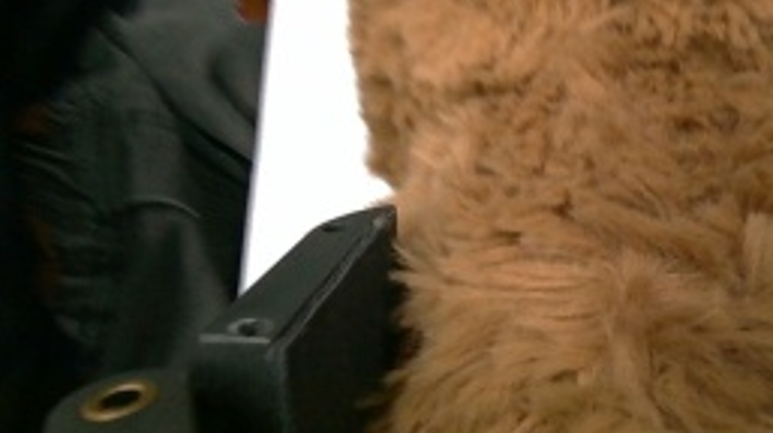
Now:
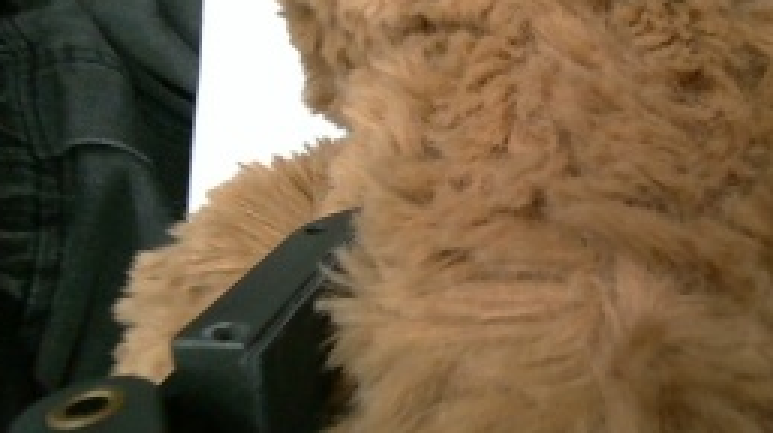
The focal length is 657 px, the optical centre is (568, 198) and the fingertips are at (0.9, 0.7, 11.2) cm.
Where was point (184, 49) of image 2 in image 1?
[233, 111]
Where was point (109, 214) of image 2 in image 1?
[162, 266]
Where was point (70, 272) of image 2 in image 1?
[124, 317]
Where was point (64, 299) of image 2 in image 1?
[116, 341]
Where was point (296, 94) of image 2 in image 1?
[358, 157]
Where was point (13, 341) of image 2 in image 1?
[71, 376]
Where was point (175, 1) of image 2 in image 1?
[226, 67]
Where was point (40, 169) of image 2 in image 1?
[101, 222]
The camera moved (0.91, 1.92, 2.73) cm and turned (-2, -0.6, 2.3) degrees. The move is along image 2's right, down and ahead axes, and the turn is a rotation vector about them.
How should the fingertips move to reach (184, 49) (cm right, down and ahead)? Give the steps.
Match in image 1: (233, 111)
Lens distortion: small
Without the rotation = (233, 111) rotated by (2, 0.6, -2.3) degrees = (236, 101)
Disparity in x = 236 - 184 = 52 px
Pixels from centre = 236 - 568 = -332 px
Depth = (focal length × move right - pixels from centre × move ahead) / disparity = (657 × 0.91 - (-332) × 2.73) / 52 = (597.87 - (-906.36)) / 52 = 1504.23 / 52 = 28.9 cm
Right of the camera ≈ -17.1 cm
Down from the camera ≈ -6.6 cm
Offset = (right, down, depth) - fingertips = (-17.1, -6.6, 28.9) - (0.9, 0.7, 11.2) = (-18.0, -7.3, 17.7) cm
If I closed now, would that point be between the fingertips? no
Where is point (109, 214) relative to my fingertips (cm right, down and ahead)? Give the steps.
Match in image 1: (162, 266)
Lens distortion: small
Without the rotation = (162, 266) rotated by (2, 0.6, -2.3) degrees = (175, 258)
Disparity in x = 175 - 109 = 66 px
Pixels from centre = 175 - 568 = -393 px
Depth = (focal length × move right - pixels from centre × move ahead) / disparity = (657 × 0.91 - (-393) × 2.73) / 66 = (597.87 - (-1072.89)) / 66 = 1670.76 / 66 = 25.3 cm
Right of the camera ≈ -17.9 cm
Down from the camera ≈ 0.6 cm
Offset = (right, down, depth) - fingertips = (-17.9, 0.6, 25.3) - (0.9, 0.7, 11.2) = (-18.8, -0.1, 14.1) cm
If I closed now, would that point be between the fingertips? no
